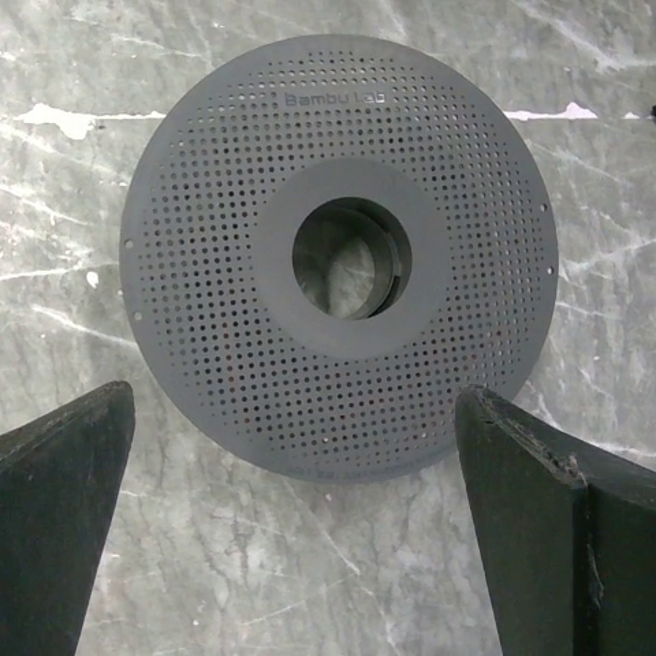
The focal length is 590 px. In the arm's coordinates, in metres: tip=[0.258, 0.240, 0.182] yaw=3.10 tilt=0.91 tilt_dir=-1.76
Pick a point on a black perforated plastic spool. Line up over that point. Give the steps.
Black perforated plastic spool: at (320, 392)
Where the gripper would land: (259, 376)
Offset right in the picture ≈ 0.027 m
Offset up in the picture ≈ -0.007 m
Picture right, in the arm's axes = (cos(yaw), sin(yaw)) = (cos(3.10), sin(3.10)) = (-0.999, 0.042)
Picture up, in the arm's axes = (-sin(yaw), cos(yaw)) = (-0.042, -0.999)
Move = offset right × picture right + offset up × picture up = 0.027 × (-0.999, 0.042) + (-0.007) × (-0.042, -0.999) = (-0.027, 0.008) m
Goal = tip + move = (0.258, 0.240) + (-0.027, 0.008) = (0.231, 0.248) m
Distance to move = √((-0.027)² + 0.008²) = 0.028 m
Lined up before the move (within 0.02 m)? 0.028 ≥ 0.02, so no
